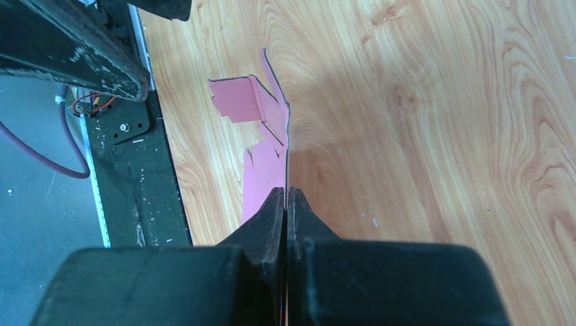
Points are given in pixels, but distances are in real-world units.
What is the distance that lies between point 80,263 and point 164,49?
39.5 centimetres

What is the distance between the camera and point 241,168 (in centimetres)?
33.4

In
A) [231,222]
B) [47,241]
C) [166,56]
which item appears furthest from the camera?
[47,241]

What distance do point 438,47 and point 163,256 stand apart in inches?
12.48

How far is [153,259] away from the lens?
33 mm

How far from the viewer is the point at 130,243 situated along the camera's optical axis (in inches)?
14.49

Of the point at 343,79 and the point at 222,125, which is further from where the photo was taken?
the point at 222,125

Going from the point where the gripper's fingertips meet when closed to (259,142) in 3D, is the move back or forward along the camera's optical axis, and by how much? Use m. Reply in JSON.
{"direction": "forward", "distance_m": 0.171}

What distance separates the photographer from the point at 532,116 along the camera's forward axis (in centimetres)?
25.4

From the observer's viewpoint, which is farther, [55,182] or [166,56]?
[55,182]

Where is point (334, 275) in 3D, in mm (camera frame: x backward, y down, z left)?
(-32, 12, -5)

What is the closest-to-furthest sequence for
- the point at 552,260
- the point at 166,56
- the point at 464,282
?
1. the point at 464,282
2. the point at 552,260
3. the point at 166,56

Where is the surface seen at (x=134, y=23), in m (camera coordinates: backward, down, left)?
(-0.384, -0.184, 0.201)

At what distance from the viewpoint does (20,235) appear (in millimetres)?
431

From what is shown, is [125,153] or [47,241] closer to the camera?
[125,153]

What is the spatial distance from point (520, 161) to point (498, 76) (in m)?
0.079

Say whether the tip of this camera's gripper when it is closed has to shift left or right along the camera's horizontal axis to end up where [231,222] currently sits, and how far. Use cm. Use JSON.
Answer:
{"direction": "left", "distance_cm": 5.5}

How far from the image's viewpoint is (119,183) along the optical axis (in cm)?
37.8

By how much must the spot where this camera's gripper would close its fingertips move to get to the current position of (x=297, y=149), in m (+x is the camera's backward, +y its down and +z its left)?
(-0.166, -0.031, -0.019)

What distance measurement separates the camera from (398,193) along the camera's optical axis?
284mm

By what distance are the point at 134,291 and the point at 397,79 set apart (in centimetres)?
30.2

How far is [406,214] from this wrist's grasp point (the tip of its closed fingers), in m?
0.184

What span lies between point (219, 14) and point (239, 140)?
0.156m

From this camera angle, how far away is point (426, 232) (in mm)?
276

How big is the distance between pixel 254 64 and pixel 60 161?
12.46 inches

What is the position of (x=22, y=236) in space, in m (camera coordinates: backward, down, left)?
(-0.431, 0.111, 0.392)

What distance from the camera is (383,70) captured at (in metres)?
0.292
